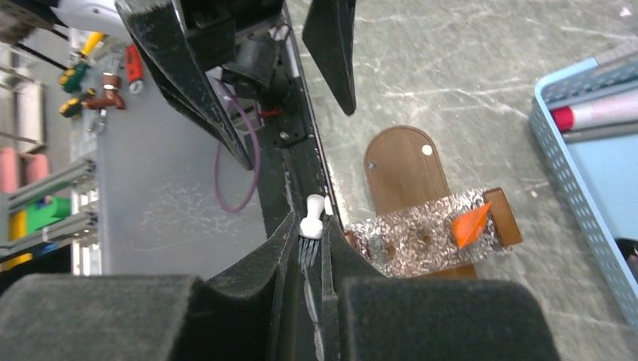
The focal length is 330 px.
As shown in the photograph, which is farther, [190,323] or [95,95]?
[95,95]

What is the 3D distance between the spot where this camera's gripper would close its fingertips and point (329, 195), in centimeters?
35.8

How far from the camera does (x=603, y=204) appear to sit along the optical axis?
14.96 inches

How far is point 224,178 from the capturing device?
57.8cm

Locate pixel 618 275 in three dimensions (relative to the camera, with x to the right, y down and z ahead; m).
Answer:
(0.297, 0.098, 0.326)

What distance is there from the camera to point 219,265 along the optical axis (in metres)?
0.551

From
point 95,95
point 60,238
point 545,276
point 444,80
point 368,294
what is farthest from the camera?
point 95,95

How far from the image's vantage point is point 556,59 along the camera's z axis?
1.410 feet

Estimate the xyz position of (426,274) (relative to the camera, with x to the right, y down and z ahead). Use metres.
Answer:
(0.116, 0.109, 0.370)

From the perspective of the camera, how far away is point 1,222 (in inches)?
29.63

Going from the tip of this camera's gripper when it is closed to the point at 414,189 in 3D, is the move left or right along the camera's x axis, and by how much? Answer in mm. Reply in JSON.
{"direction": "right", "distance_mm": 126}

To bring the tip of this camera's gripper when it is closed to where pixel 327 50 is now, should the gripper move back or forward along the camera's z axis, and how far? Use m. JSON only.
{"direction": "forward", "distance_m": 0.091}

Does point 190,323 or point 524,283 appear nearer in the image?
point 190,323

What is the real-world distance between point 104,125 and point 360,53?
0.593 meters

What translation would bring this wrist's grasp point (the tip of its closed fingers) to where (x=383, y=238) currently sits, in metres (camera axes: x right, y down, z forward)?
(0.074, 0.051, 0.234)

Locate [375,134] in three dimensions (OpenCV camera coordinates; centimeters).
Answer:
(7.7, -6.8, 50.0)

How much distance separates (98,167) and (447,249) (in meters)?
0.729

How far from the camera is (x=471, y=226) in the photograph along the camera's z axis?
27.7cm

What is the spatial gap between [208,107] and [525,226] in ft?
1.307

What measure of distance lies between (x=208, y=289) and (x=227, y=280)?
0.036 metres

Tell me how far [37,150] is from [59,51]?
699 millimetres

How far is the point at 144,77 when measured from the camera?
70.5 centimetres

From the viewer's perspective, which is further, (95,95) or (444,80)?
(95,95)

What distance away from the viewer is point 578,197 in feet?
1.146

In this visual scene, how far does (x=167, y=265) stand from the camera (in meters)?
0.590

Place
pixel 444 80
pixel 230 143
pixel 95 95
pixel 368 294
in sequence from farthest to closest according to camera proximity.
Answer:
pixel 95 95
pixel 444 80
pixel 230 143
pixel 368 294

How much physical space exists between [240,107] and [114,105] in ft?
1.075
